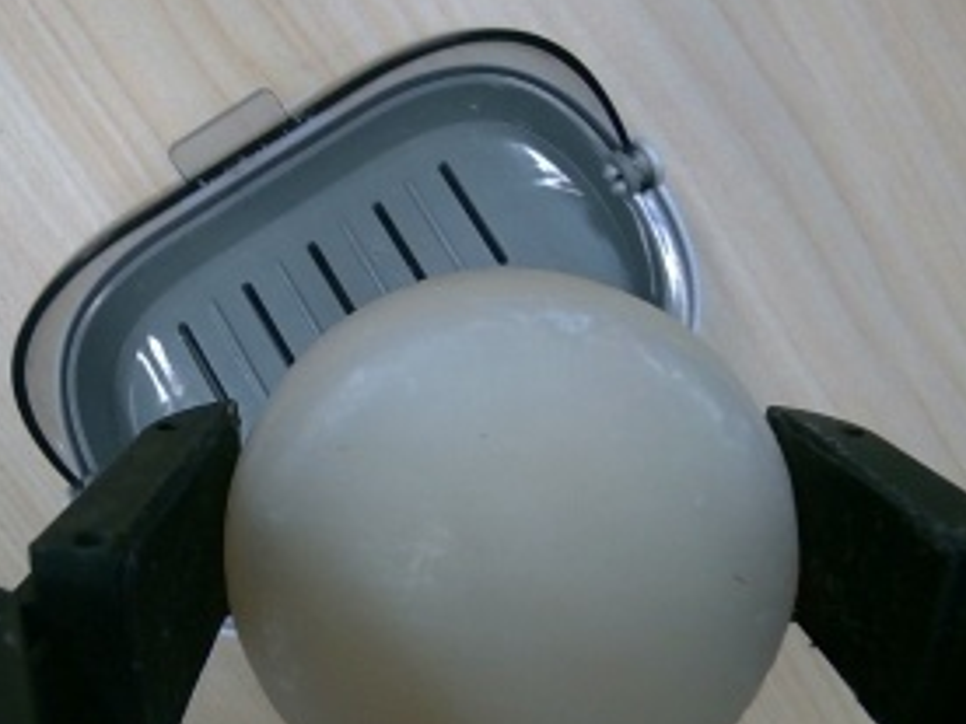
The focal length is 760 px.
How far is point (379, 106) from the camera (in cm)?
18.1
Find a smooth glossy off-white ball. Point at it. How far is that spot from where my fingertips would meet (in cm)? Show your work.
Where the fingertips would meet: at (492, 449), depth ≈ 11.2 cm
Smooth glossy off-white ball: at (512, 508), depth ≈ 7.4 cm
Forward = object depth − fingertip depth = 7.4 − 11.2 = -3.8 cm
Right of the fingertips ≈ -0.1 cm
Down from the fingertips ≈ 0.3 cm
Straight-line distance = √(forward² + right² + down²) = √((-3.8)² + (-0.1)² + 0.3²) = 3.8 cm
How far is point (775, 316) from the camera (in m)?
0.200
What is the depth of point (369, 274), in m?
0.186
